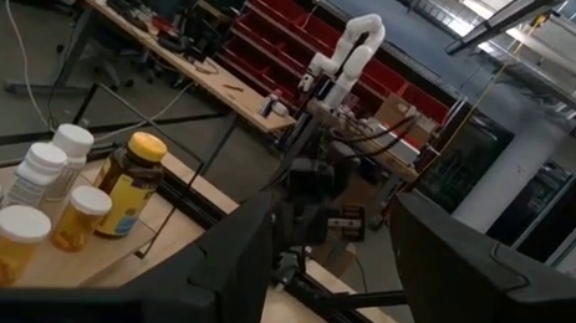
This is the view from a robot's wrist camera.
> Tell me the distance between the camera and point (x=161, y=93). A rough figure will do. Tell me briefly.
4.0m or so.
> Tell me whether point (x=492, y=93) is closer to the camera than point (x=565, y=56).
No
> Which sits in front relative to the camera, point (x=172, y=31) or point (x=543, y=162)? Tell me briefly.
point (x=172, y=31)
> How far is point (x=397, y=31) from me, looking through this camera? A rough figure will do. Tell me briefly.
It's 4.7m away.
> Work out how far point (x=520, y=102) is from the camera's viewpoint. A rough figure will do. Tell me briefly.
Approximately 4.7m.
